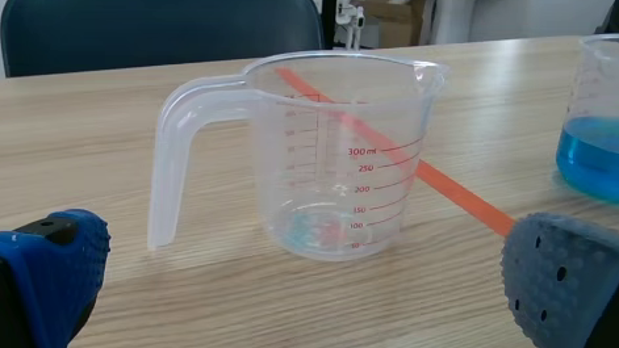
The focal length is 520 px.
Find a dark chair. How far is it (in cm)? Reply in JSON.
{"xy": [160, 17], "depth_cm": 69.5}
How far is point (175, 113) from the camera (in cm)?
23.6
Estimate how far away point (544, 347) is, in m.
0.102
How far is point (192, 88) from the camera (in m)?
0.236
